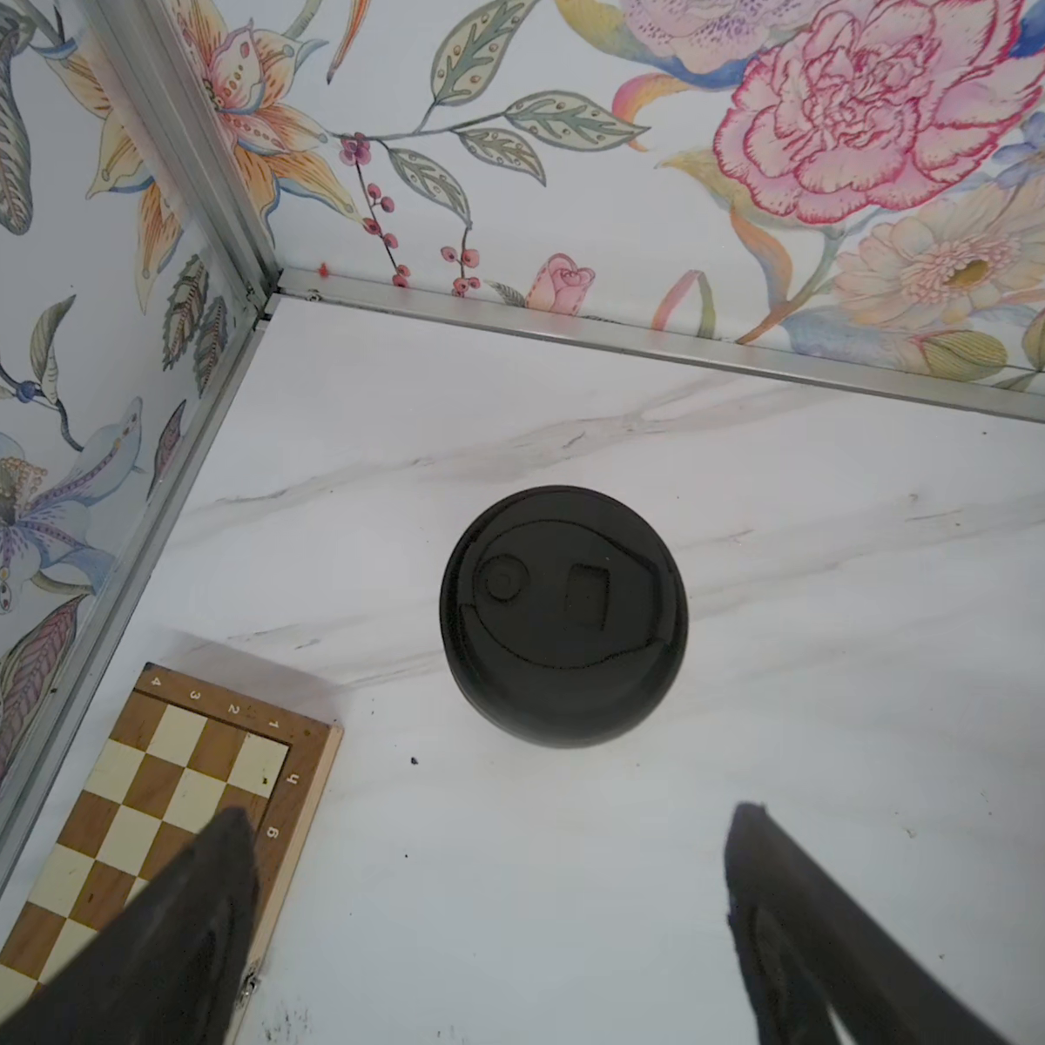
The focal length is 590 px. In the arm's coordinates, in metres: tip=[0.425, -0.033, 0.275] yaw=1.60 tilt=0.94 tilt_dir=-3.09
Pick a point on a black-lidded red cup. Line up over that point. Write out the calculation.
Black-lidded red cup: at (564, 616)
Spot straight below the gripper: (505, 831)
Offset right in the picture: about 0.022 m
Offset up in the picture: about 0.060 m
Picture right, in the arm's axes = (cos(yaw), sin(yaw)) = (cos(1.60), sin(1.60)) = (-0.029, 1.000)
Picture up, in the arm's axes = (-sin(yaw), cos(yaw)) = (-1.000, -0.029)
Move = offset right * picture right + offset up * picture up = 0.022 * (-0.029, 1.000) + 0.060 * (-1.000, -0.029) = (-0.061, 0.020) m
New position = tip + move = (0.425, -0.033) + (-0.061, 0.020) = (0.364, -0.013) m
Distance to move = sqrt((-0.061)^2 + 0.020^2) = 0.064 m
Already lined up (within 0.02 m)? 0.064 >= 0.02, so no
